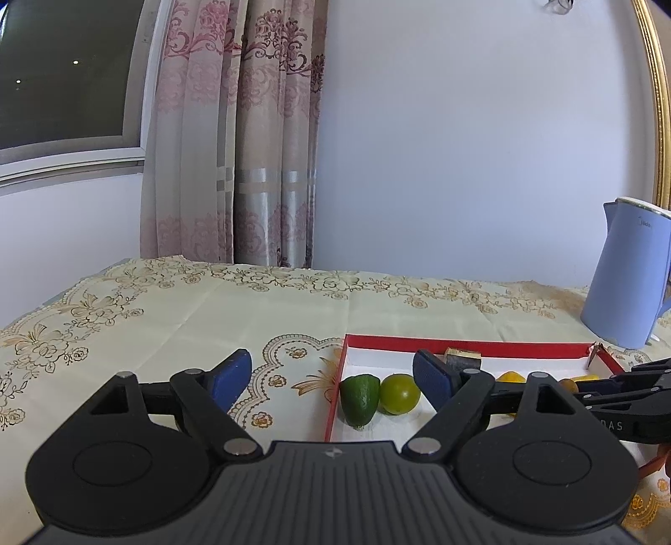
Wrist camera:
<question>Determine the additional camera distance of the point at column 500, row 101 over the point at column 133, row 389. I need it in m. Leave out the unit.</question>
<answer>0.747</answer>
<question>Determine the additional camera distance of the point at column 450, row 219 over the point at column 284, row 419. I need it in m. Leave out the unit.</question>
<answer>0.809</answer>
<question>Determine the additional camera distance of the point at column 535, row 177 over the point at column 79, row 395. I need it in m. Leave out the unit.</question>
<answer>0.641</answer>
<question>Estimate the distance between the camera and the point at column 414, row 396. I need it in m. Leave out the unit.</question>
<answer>0.233</answer>
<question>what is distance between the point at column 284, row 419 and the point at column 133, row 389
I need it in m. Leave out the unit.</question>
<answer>0.177</answer>
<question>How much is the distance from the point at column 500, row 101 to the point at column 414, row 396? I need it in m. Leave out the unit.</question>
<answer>1.038</answer>
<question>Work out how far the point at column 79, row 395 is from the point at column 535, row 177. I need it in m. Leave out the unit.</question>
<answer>1.198</answer>
